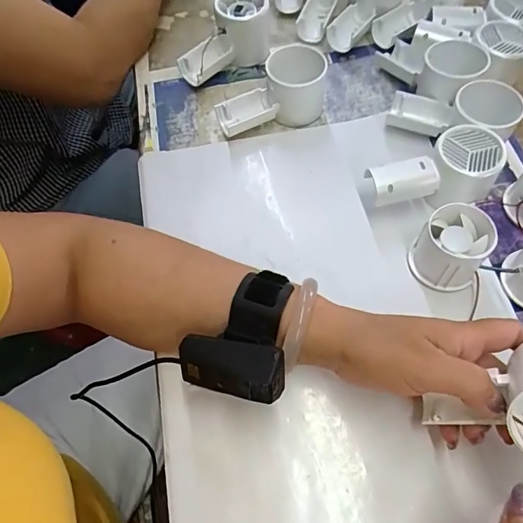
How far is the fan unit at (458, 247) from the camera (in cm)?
35.0
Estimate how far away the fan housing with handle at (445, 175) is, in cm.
38.0
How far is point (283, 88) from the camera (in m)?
0.411
